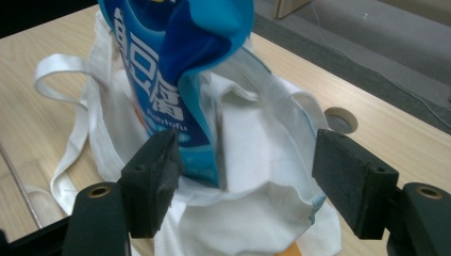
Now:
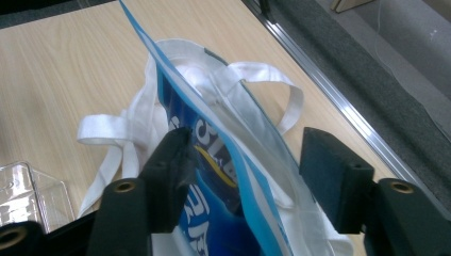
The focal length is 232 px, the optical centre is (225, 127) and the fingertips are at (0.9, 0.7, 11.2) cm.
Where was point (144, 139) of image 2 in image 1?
[103, 78]
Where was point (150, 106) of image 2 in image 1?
[106, 59]
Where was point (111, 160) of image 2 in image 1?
[79, 127]
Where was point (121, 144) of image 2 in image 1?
[86, 106]
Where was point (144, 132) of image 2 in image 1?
[102, 74]
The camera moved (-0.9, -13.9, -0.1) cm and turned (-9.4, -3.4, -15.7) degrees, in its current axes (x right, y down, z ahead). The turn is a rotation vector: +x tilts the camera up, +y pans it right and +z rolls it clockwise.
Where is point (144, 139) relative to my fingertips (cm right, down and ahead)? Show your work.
Match in image 1: (103, 78)
Lens distortion: small
With the camera's turn undone = (103, 78) rotated by (9.4, 3.4, 15.7) degrees = (137, 8)
Disparity in y = 8 - 139 = -131 px
Pixels from centre = 8 - 127 = -119 px
Depth = (focal length × move down - pixels from centre × move ahead) / disparity = (232 × (-13.9) - (-119) × (-0.1)) / (-131) = (-3224.8 - 11.9) / (-131) = -3236.7 / (-131) = 24.7 cm
Right of the camera = (x - centre x) × depth / focal length = (144 - 225) × 24.7 / 232 = -8.6 cm
Down from the camera = (y - centre y) × depth / focal length = (139 - 127) × 24.7 / 232 = 1.3 cm
From the fingertips = (right, down, depth) - fingertips = (-8.6, 1.3, 24.7) - (0.9, 0.7, 11.2) = (-9.5, 0.6, 13.5) cm
Is that point where the fingertips would close? no
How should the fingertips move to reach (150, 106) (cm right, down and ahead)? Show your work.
Match in image 1: (106, 59)
Lens distortion: small
With the camera's turn undone = (106, 59) rotated by (9.4, 3.4, 15.7) degrees = (144, -12)
Disparity in y = -12 - 106 = -118 px
Pixels from centre = -12 - 127 = -139 px
Depth = (focal length × move down - pixels from centre × move ahead) / disparity = (232 × (-13.9) - (-139) × (-0.1)) / (-118) = (-3224.8 - 13.9) / (-118) = -3238.7 / (-118) = 27.4 cm
Right of the camera = (x - centre x) × depth / focal length = (150 - 225) × 27.4 / 232 = -8.9 cm
Down from the camera = (y - centre y) × depth / focal length = (106 - 127) × 27.4 / 232 = -2.5 cm
From the fingertips = (right, down, depth) - fingertips = (-8.9, -2.5, 27.4) - (0.9, 0.7, 11.2) = (-9.8, -3.2, 16.2) cm
Is that point where the fingertips would close? no
